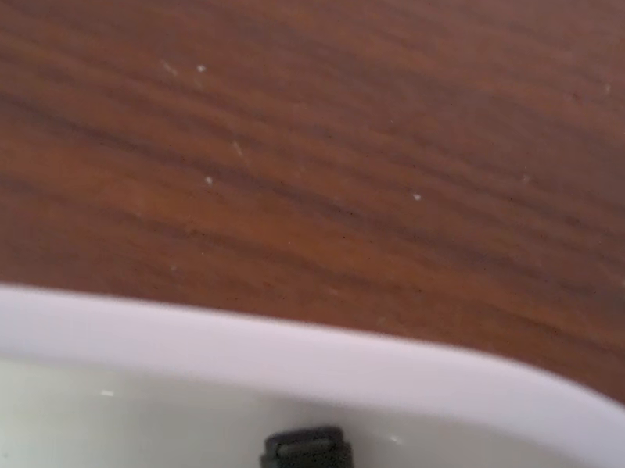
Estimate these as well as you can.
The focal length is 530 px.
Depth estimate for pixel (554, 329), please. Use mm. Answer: 116 millimeters.
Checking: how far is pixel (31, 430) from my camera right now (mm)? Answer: 102 millimeters.
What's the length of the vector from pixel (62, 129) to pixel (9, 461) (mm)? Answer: 67 millimeters.
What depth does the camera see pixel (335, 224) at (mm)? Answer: 116 millimeters.
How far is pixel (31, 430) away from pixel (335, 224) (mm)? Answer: 75 millimeters.
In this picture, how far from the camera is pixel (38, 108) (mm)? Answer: 115 millimeters.
